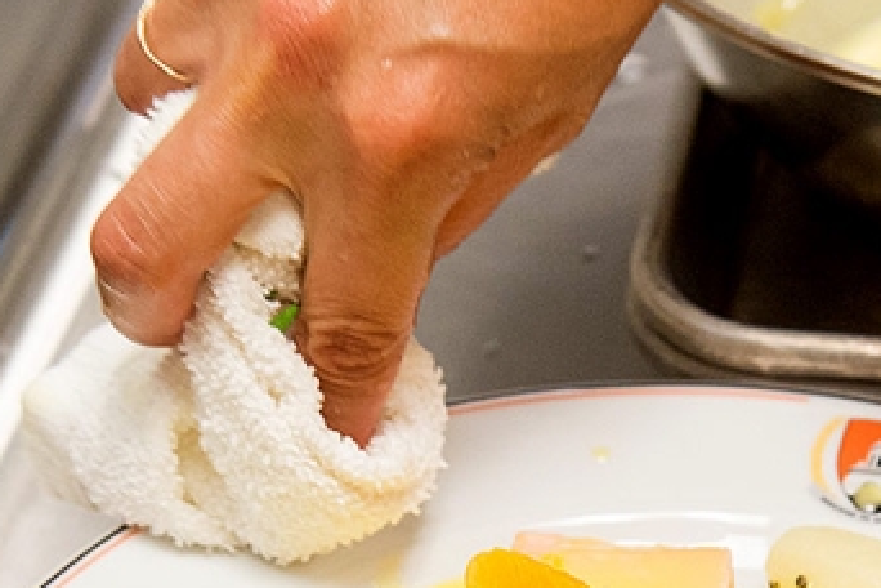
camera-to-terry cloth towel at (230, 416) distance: 60.5cm
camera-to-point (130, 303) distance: 59.8cm
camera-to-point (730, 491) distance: 66.6cm
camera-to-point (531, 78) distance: 57.9cm
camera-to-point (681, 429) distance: 67.2cm
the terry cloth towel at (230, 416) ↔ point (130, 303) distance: 3.1cm
